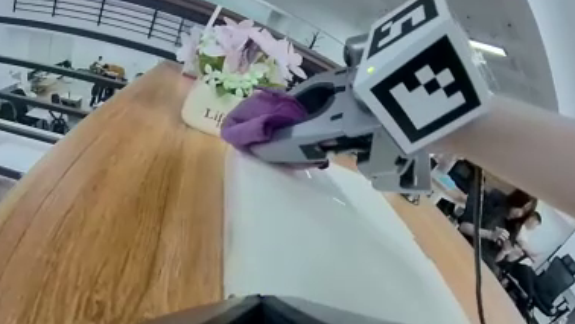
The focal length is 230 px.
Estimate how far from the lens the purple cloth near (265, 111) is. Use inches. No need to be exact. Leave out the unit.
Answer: 8
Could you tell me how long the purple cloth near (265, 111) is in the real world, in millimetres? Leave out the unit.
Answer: 76
